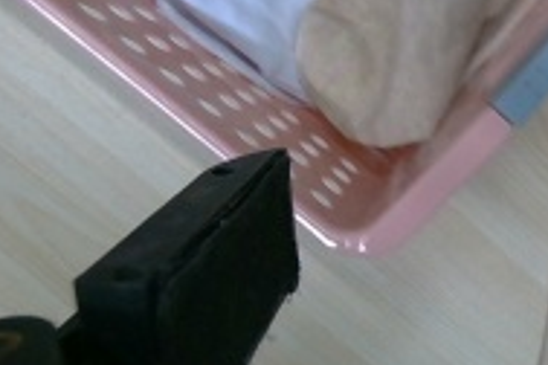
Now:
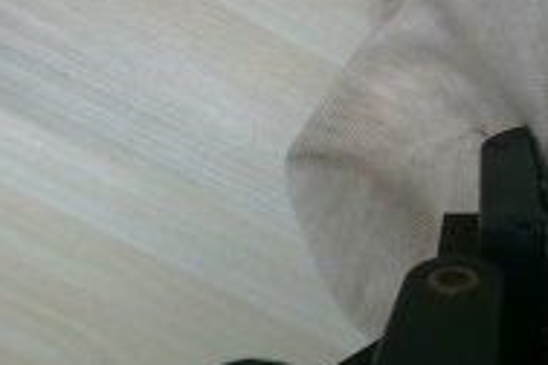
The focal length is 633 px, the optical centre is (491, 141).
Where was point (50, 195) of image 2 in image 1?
[315, 310]
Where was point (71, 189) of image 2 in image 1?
[330, 310]
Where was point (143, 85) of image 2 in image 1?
[402, 257]
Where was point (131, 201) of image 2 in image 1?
[368, 326]
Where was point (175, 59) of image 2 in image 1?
[429, 246]
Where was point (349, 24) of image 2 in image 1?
[545, 252]
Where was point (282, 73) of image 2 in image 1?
[494, 271]
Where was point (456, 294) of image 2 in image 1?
on the gripper
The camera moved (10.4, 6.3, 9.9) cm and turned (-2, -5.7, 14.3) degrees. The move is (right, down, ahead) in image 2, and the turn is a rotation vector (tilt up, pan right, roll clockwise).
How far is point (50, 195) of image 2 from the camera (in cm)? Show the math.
Same point in image 1: (315, 310)
Lens distortion: small
With the camera's turn undone = (315, 310) rotated by (2, 5.7, -14.3) degrees = (425, 313)
Parallax in x = 425 - 50 = 375 px
Pixels from centre = 425 - 491 = -66 px
Depth = (focal length * move right - pixels from centre * move ahead) / parallax = (633 * 10.4 - (-66) * 9.9) / 375 = (6583.2 - (-653.4)) / 375 = 7236.6 / 375 = 19.3 cm
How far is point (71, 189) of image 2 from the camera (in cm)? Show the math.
Same point in image 1: (330, 310)
Lens distortion: small
With the camera's turn undone = (330, 310) rotated by (2, 5.7, -14.3) degrees = (439, 310)
Parallax in x = 439 - 71 = 368 px
Pixels from centre = 439 - 491 = -52 px
Depth = (focal length * move right - pixels from centre * move ahead) / parallax = (633 * 10.4 - (-52) * 9.9) / 368 = (6583.2 - (-514.8)) / 368 = 7098 / 368 = 19.3 cm
